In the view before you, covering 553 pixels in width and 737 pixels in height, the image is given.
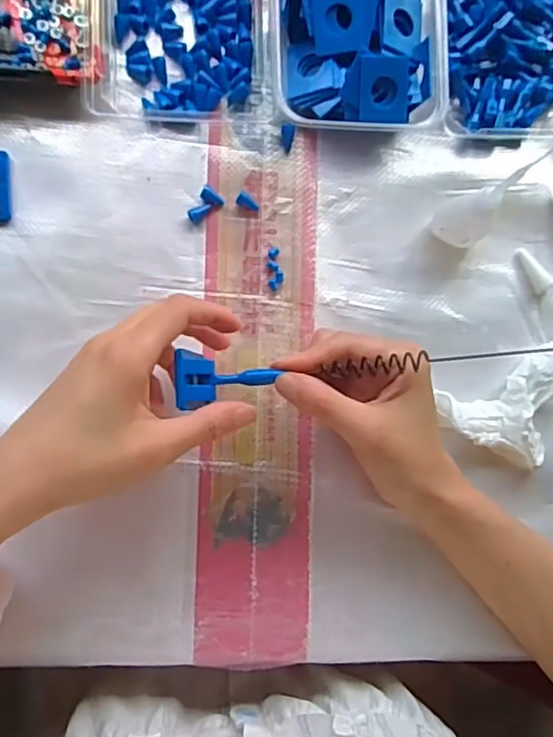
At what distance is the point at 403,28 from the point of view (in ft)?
1.393

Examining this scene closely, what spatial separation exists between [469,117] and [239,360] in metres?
0.235

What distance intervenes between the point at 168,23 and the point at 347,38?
0.398 feet

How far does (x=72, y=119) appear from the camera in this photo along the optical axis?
0.417 m

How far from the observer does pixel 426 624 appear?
393 millimetres

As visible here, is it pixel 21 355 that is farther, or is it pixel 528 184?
pixel 528 184

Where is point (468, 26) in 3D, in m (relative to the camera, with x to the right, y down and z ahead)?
(0.132, -0.233, 0.435)

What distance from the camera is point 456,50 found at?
437 millimetres

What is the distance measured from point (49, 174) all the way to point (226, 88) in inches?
5.19

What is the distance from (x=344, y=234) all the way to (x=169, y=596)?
0.269 meters

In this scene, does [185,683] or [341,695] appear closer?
[341,695]

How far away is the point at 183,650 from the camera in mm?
376

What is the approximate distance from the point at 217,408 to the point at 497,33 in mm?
330

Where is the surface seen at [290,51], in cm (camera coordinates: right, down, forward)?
(1.0, -21.5, 43.2)

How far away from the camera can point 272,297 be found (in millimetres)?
411

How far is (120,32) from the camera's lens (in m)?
0.427

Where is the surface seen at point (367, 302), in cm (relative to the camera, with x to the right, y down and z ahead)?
(6.3, -4.5, 42.0)

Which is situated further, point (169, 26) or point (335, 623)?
point (169, 26)

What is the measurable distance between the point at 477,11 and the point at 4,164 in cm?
33.3

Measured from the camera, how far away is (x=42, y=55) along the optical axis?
0.416m

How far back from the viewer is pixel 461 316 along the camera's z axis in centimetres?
42.6
